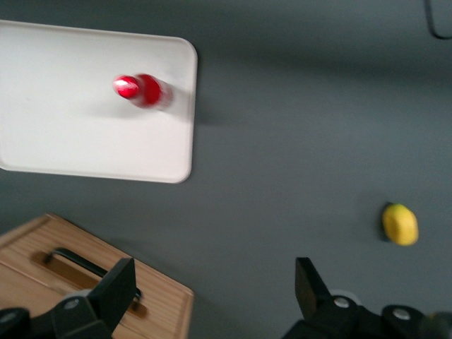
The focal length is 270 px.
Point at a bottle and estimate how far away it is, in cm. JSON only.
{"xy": [144, 90], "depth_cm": 35.1}
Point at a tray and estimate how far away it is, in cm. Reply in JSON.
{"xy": [70, 127], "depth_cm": 51.6}
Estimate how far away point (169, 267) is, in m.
0.58
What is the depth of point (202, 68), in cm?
50.3
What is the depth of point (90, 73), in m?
0.50
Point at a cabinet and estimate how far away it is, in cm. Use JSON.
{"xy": [85, 282], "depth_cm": 44.3}
